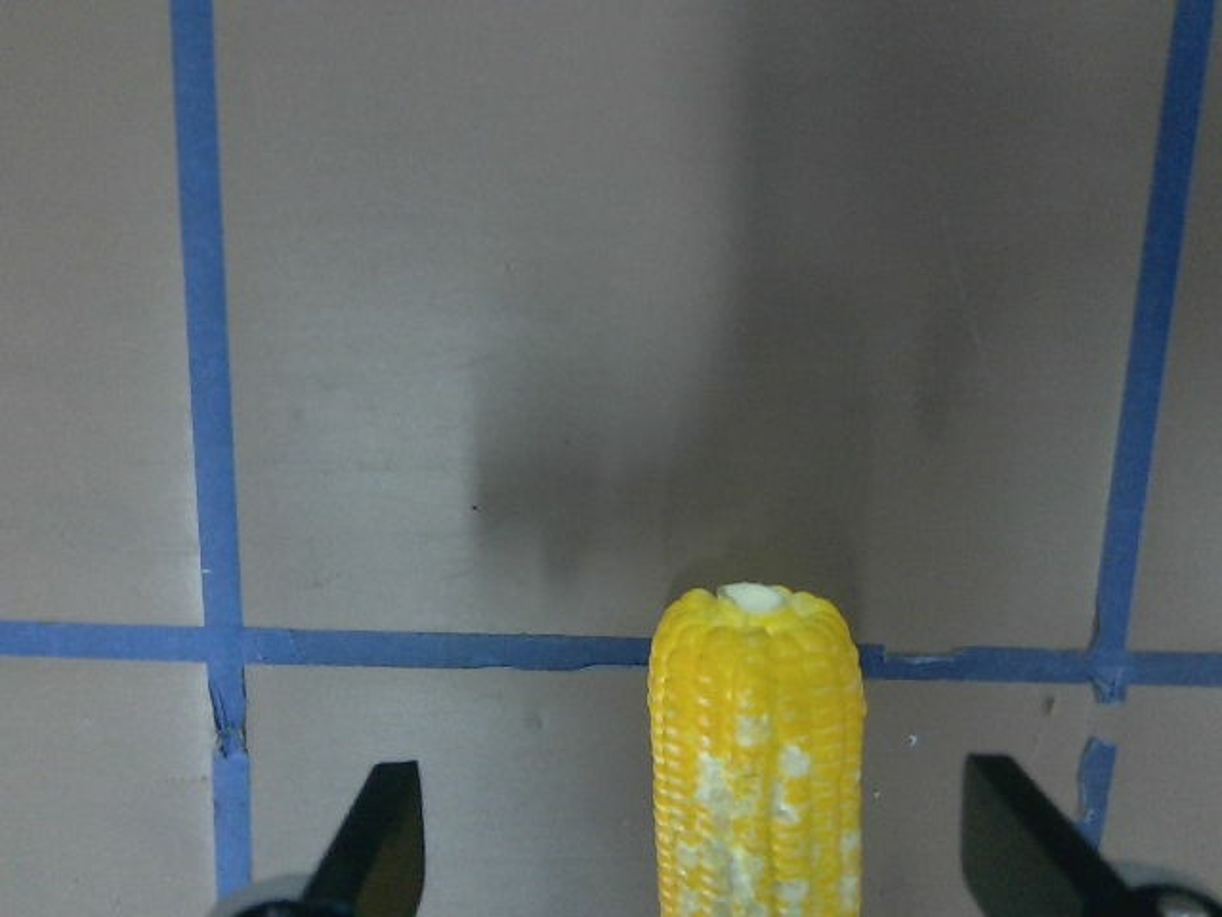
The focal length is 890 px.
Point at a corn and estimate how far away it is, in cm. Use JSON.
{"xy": [757, 705], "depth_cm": 19.0}
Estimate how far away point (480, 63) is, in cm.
20.8
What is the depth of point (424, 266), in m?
0.216
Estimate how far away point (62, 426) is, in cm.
22.1
